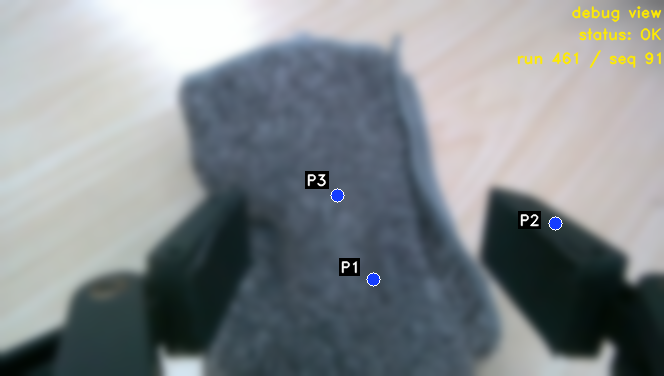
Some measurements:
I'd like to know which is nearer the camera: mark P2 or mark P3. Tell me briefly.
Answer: Of mark P2 and mark P3, nearest the camera position is mark P2.
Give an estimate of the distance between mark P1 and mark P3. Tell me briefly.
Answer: Taking depth into account, mark P1 and mark P3 are 3.4 cm apart.
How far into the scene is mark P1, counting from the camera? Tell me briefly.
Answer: Mark P1 lies at roughly 11.7 cm from the camera.
